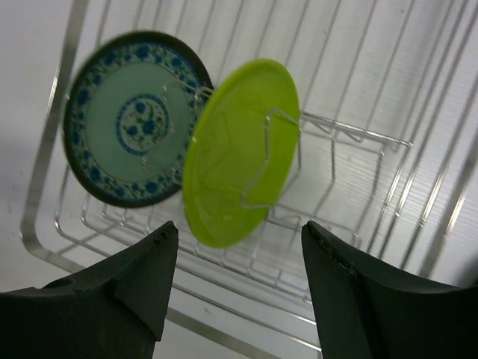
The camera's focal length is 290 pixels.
Prompt: Should a centred tool travel away from or towards the right side of the frame to grab the rack located at [362, 179]?
Response: Towards

Prompt: Which half of the picture (left or right) would you mask so that the part of the rack located at [362, 179] stays visible?
Response: Left

